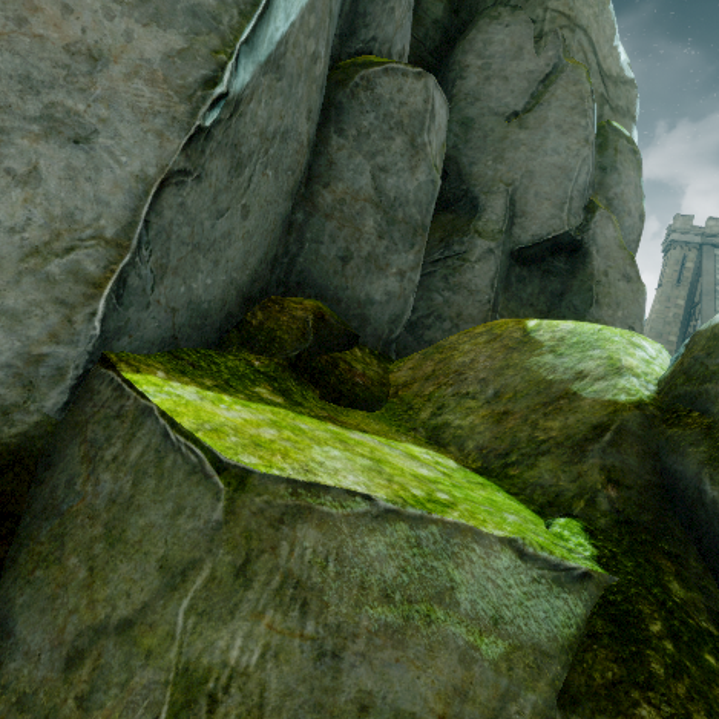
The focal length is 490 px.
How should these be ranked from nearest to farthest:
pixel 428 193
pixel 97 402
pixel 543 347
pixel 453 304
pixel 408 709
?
1. pixel 408 709
2. pixel 97 402
3. pixel 543 347
4. pixel 428 193
5. pixel 453 304

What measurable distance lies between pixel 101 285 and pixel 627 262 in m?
7.42

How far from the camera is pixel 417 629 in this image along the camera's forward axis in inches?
79.6

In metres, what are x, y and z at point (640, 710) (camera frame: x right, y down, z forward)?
(1.13, 1.40, 1.98)

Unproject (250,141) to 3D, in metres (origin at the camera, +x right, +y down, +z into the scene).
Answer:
(-0.83, -1.69, 3.77)

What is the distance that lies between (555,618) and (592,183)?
7397 mm

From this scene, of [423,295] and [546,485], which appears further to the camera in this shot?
[423,295]

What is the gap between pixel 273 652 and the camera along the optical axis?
72.9 inches

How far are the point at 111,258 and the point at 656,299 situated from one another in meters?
43.7

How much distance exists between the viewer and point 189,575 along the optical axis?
6.43 ft

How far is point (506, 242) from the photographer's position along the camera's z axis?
7434mm

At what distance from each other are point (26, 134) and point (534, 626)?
12.0ft

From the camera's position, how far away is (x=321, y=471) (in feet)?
7.67

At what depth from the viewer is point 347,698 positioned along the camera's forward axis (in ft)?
6.01

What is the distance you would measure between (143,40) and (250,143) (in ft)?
3.27

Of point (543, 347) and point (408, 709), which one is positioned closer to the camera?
point (408, 709)

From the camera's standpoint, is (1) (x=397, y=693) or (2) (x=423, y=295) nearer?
(1) (x=397, y=693)

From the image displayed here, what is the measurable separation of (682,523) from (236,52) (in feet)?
13.5

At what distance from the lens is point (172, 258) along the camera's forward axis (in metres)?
3.37

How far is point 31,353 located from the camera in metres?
2.77

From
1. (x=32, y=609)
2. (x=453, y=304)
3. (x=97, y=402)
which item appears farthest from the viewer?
(x=453, y=304)

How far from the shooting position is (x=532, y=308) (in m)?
7.69

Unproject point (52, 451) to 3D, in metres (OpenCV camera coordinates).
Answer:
(-1.64, 0.49, 2.72)
